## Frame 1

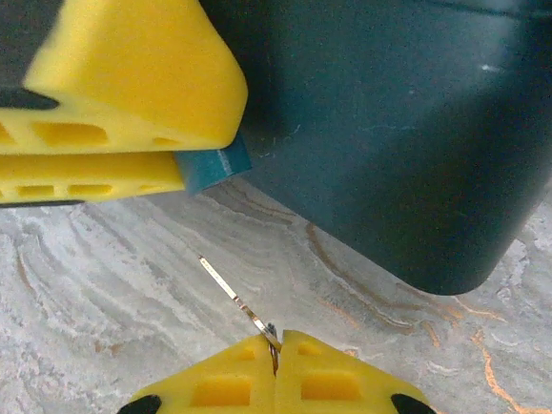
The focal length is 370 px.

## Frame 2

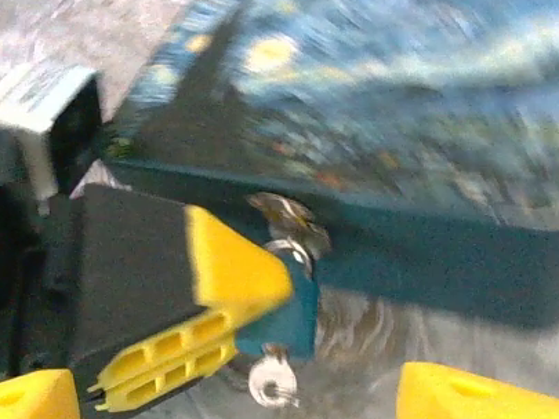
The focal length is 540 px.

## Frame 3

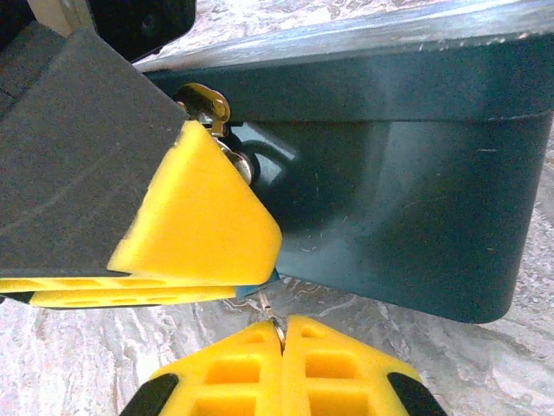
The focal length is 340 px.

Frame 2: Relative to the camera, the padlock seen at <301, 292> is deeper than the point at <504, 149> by 1.0 inches.
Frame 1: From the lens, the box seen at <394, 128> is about 2.6 inches away.
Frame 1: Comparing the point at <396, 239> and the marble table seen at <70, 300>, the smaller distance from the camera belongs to the point at <396, 239>.
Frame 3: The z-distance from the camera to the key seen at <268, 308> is 6.6 inches.
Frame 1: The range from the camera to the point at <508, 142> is 2.3 inches.
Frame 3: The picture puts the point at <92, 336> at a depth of 8.2 inches.
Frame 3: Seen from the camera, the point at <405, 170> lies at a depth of 3.0 inches.
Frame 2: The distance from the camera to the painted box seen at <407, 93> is 6.9 inches.
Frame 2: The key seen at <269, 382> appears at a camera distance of 6.7 inches.
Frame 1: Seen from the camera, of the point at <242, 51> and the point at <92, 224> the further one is the point at <92, 224>.
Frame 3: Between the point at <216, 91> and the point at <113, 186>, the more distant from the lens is the point at <216, 91>.
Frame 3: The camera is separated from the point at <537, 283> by 5.4 inches.
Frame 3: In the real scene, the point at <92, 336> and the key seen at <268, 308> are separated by 4.8 inches, point to point.
